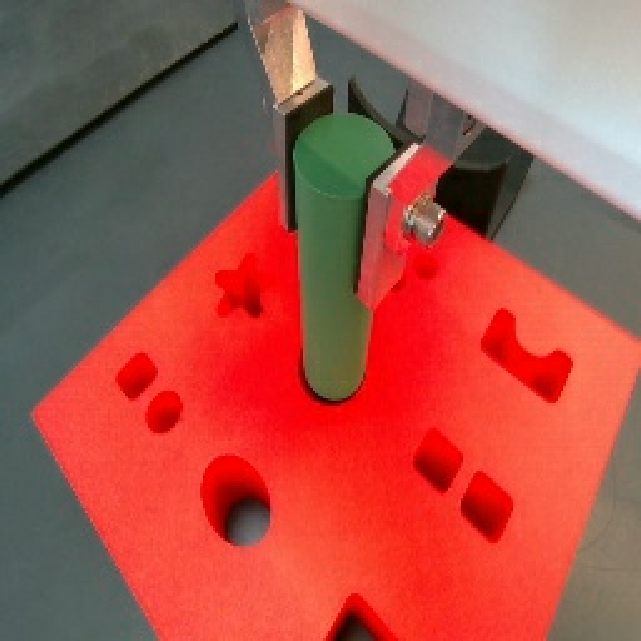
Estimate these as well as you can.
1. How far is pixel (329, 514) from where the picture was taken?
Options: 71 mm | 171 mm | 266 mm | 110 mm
171 mm
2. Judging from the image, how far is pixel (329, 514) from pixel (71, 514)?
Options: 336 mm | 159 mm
159 mm
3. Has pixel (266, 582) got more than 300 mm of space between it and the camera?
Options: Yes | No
No
